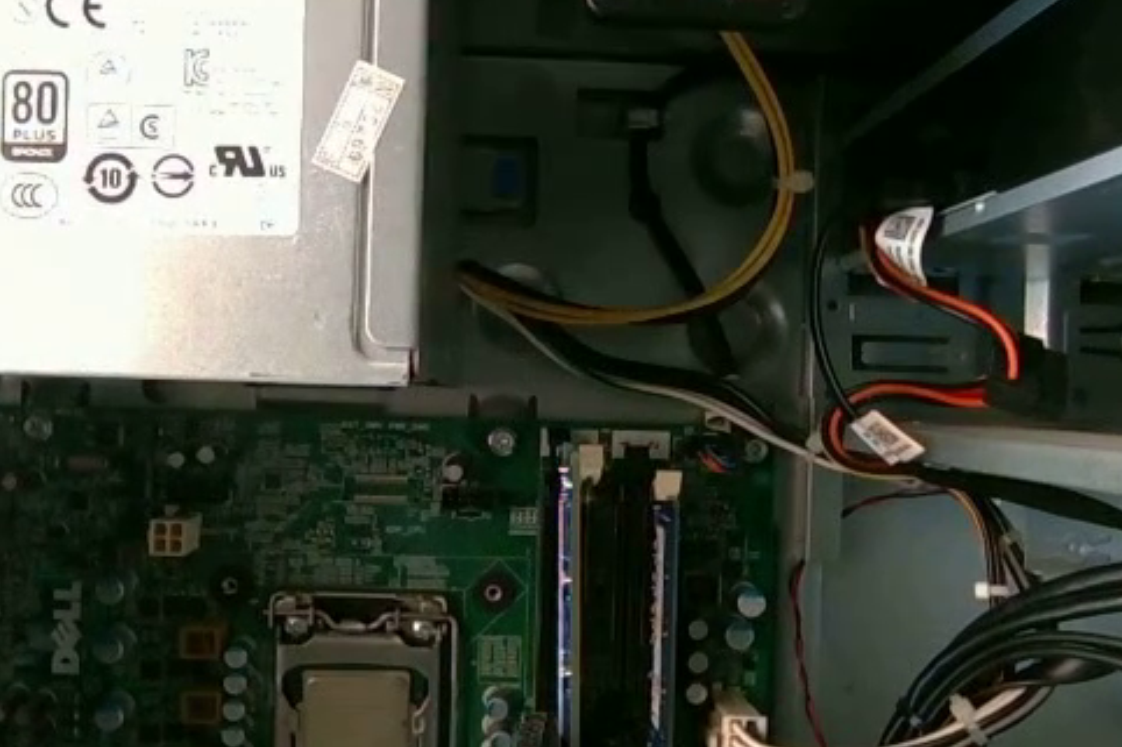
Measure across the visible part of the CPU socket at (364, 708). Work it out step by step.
Physical span: about 4.7 cm
Edge pixels: (275, 708), (445, 708)
Span in the image = 445 - 275 = 170 px
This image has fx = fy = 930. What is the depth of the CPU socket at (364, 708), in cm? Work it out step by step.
Depth = focal length * physical span / span in the image = 930 * 4.7 / 170 = 25.7 cm
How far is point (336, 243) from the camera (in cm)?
12.2
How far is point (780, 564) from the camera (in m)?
0.275
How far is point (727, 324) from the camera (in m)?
0.276
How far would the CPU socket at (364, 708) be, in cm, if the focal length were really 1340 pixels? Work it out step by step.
Depth = focal length * physical span / span in the image = 1340 * 4.7 / 170 = 37.0 cm
